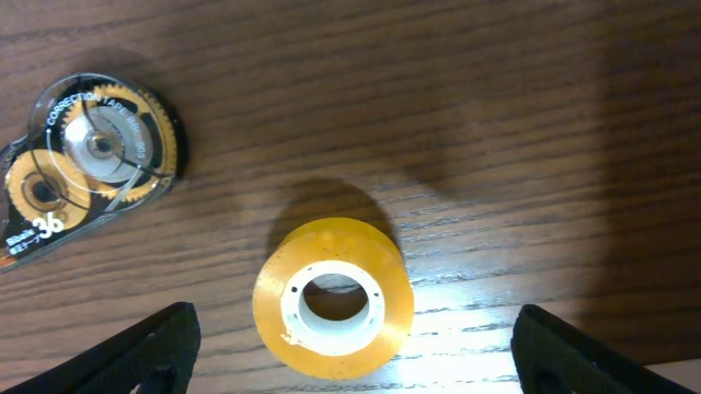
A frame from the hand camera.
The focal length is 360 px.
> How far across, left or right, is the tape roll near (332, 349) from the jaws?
left: 0.6 cm
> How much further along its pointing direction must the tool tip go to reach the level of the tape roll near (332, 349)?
1.7 cm
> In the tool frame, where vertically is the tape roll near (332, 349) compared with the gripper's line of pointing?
down: 3.0 cm
